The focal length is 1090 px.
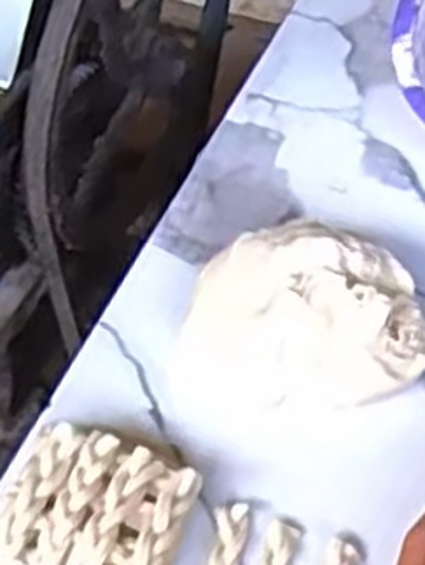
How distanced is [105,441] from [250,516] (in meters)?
0.066

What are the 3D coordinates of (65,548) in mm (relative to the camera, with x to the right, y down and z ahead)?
(-54, 98, 426)

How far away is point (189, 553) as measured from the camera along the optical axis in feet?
1.467

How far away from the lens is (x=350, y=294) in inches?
18.70

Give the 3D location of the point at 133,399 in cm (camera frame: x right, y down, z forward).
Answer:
(-3.4, 5.1, 49.7)

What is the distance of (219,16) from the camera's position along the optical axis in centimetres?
75.5

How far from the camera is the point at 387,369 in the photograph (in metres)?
0.478

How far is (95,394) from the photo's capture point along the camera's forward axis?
0.495m

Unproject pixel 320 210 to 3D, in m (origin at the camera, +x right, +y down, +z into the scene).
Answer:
(0.057, -0.038, 0.574)

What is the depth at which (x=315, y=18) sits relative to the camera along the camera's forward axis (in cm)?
68.2

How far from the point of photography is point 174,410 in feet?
1.606

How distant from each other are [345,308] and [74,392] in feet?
0.413

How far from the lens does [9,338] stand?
0.703 meters

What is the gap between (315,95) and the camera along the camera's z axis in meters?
0.633

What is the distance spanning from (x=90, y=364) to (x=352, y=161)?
19.0 cm

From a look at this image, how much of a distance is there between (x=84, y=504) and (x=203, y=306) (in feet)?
0.346

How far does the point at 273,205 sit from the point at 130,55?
13.1 centimetres
